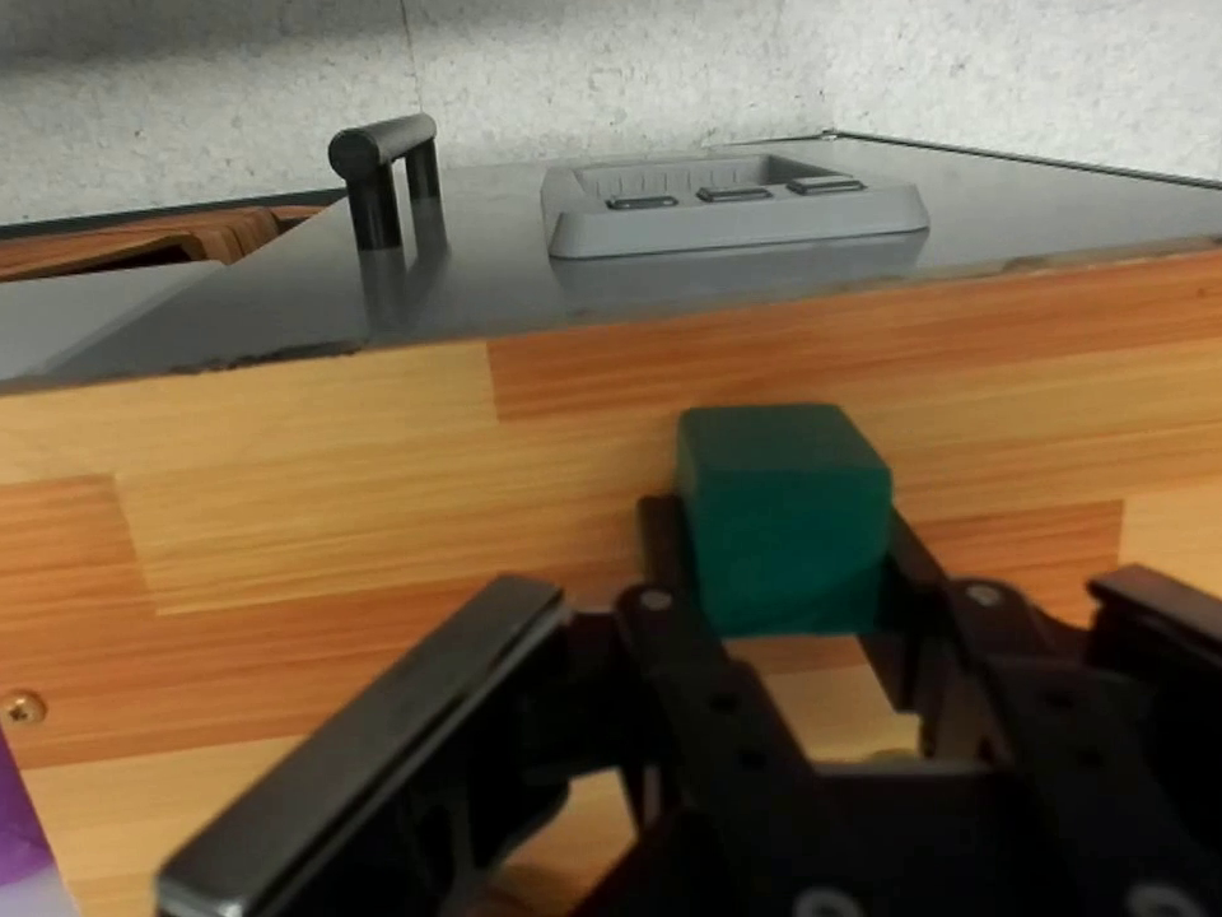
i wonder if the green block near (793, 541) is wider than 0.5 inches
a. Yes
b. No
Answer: a
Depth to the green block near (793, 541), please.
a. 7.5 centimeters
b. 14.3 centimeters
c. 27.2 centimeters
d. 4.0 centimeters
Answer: b
